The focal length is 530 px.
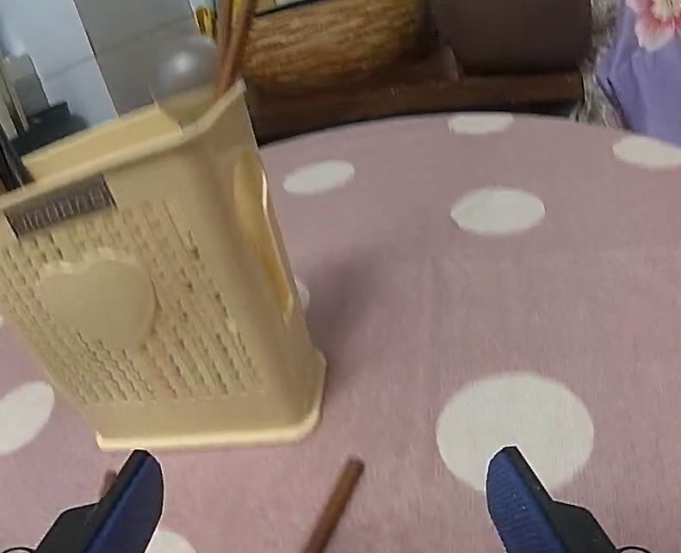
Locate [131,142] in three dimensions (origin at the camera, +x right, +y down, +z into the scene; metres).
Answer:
(-0.099, -0.065, 0.233)

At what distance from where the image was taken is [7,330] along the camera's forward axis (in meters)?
0.424

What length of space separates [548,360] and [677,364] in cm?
6.9

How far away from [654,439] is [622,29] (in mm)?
656

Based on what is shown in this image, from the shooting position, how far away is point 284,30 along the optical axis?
73.9 centimetres

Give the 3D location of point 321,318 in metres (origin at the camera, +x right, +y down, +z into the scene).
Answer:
(-0.012, 0.026, 0.324)

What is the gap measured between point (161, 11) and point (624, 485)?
121.2 cm

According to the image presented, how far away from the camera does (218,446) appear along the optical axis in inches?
9.94

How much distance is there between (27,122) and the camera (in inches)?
30.89

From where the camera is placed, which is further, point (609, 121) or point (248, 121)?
point (609, 121)

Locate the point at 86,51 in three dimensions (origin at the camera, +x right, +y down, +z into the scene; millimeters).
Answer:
(-468, -431, 846)

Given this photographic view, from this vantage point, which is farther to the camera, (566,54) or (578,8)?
(566,54)

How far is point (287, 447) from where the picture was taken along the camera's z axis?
244mm

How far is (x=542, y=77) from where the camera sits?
0.659 m

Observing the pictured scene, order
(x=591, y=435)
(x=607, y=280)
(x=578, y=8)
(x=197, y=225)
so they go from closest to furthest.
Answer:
(x=197, y=225)
(x=591, y=435)
(x=607, y=280)
(x=578, y=8)

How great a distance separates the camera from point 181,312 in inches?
8.10

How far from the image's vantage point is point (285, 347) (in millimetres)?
231

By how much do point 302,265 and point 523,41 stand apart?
0.476 meters

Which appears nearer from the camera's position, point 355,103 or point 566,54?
point 566,54

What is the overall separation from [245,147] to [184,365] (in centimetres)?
9.8

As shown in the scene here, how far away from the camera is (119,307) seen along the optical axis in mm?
203

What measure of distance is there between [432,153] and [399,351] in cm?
27.0

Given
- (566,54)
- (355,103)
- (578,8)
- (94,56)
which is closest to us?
(578,8)
